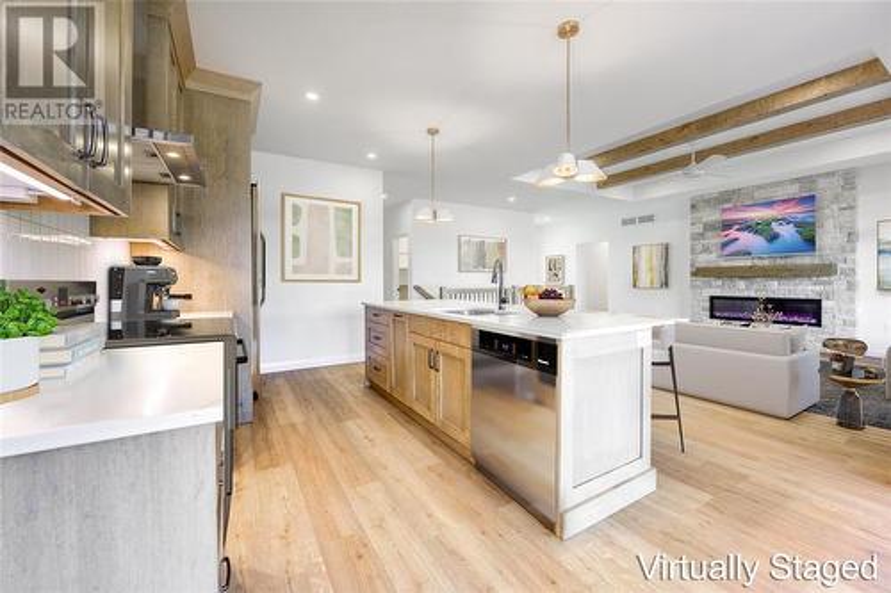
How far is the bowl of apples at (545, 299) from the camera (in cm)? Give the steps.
Edges: (523, 300), (574, 302)
True span ≈ 30.0 cm
Apparent span = √((574 - 523)² + (302 - 300)²) = 51 px
Focal length ≈ 370 px
Depth = focal length × true span / apparent span = 370 × 30.0 / 51 = 217.6 cm
